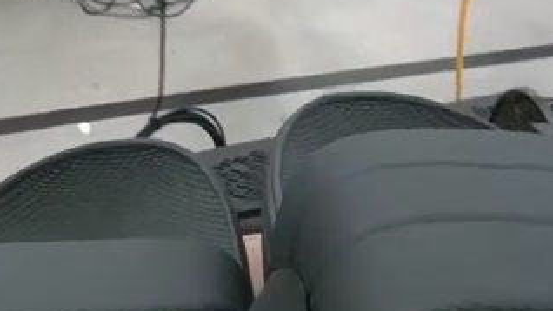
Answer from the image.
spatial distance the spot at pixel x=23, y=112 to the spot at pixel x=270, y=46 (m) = 0.8
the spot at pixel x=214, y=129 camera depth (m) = 1.3
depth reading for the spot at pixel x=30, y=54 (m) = 1.8
